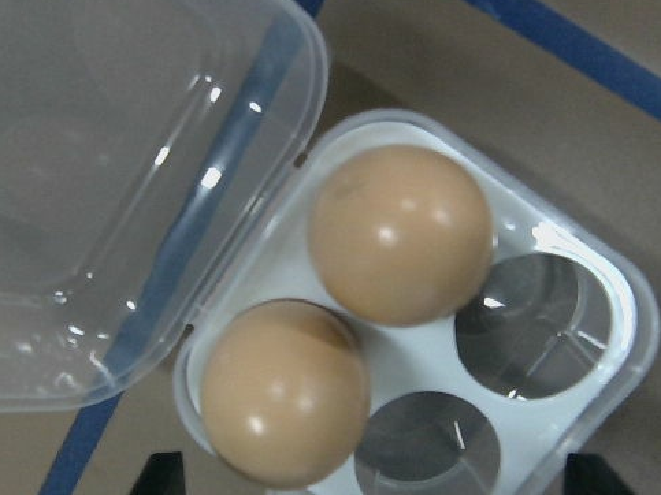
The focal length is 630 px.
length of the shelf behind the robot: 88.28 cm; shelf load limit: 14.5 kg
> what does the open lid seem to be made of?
clear plastic
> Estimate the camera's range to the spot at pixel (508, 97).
Around 18.5 centimeters.
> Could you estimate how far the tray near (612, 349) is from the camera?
Around 16.9 centimeters.
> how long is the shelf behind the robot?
88.28 cm
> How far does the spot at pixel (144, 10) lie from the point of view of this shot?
Around 17.5 centimeters.
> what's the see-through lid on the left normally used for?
it closes over the container to cover and protect what's inside.
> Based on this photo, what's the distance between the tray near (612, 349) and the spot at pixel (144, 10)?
Around 15.6 centimeters.
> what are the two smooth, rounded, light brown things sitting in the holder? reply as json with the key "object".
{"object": "eggs"}
